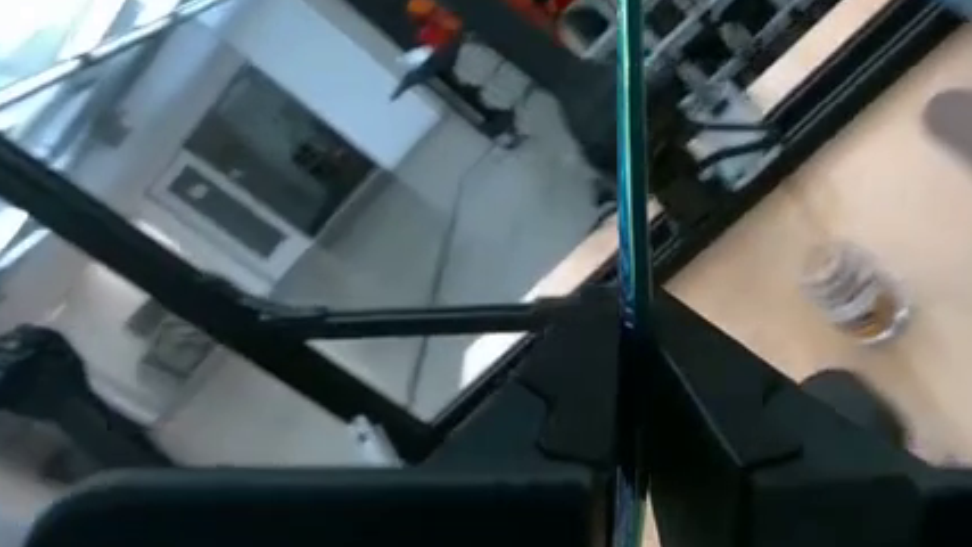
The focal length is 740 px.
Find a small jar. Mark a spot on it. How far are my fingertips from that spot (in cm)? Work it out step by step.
Where the fingertips would meet: pixel (618, 314), depth ≈ 10.9 cm
Small jar: pixel (850, 288), depth ≈ 40.0 cm
Ahead = object depth − fingertip depth = 40.0 − 10.9 = 29.1 cm
Right of the fingertips ≈ 15.5 cm
Down from the fingertips ≈ 3.6 cm
Straight-line distance = √(ahead² + right² + down²) = √(29.1² + 15.5² + 3.6²) = 33.2 cm
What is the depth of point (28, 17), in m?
3.954
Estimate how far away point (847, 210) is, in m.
0.513
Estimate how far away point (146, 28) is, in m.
4.394
